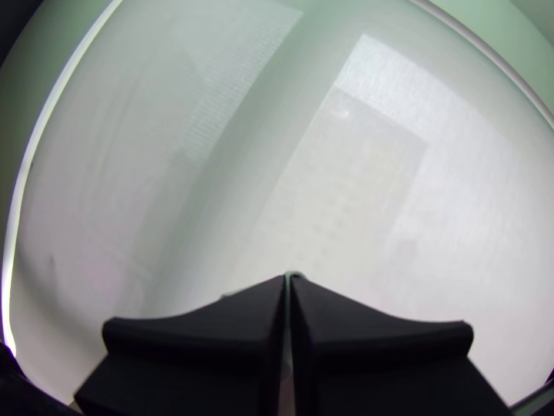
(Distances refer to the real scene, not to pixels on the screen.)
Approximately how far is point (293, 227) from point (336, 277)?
0.383ft

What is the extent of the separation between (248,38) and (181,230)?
1.289 feet

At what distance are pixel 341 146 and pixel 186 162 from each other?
0.896 ft

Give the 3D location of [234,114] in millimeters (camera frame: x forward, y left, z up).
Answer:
(448, 76, 166)

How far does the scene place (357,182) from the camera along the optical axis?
0.443 m

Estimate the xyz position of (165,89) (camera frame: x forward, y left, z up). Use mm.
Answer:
(451, 218, 231)

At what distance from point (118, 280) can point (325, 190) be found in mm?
439

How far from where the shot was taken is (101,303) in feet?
1.493

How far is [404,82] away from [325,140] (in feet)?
0.701

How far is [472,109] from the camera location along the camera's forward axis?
435 mm

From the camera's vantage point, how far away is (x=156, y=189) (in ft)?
1.479

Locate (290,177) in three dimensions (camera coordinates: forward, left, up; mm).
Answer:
(446, -23, 51)

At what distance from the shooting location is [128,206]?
1.484ft

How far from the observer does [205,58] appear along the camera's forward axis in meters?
0.450

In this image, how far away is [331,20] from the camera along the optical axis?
445mm

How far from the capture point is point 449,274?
0.438 metres

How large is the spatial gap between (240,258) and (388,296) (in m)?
0.279

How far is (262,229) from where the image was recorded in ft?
1.469
